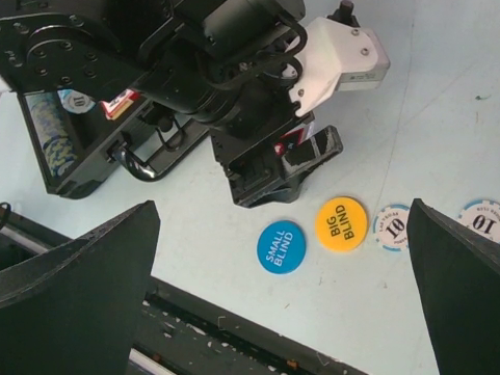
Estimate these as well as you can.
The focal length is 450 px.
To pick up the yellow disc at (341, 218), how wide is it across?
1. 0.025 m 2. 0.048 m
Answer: 2. 0.048 m
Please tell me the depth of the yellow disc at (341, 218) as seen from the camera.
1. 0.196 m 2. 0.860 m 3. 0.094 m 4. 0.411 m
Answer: 4. 0.411 m
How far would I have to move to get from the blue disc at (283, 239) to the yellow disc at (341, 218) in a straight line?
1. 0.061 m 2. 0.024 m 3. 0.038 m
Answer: 1. 0.061 m
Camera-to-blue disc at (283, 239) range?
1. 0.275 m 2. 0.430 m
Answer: 2. 0.430 m
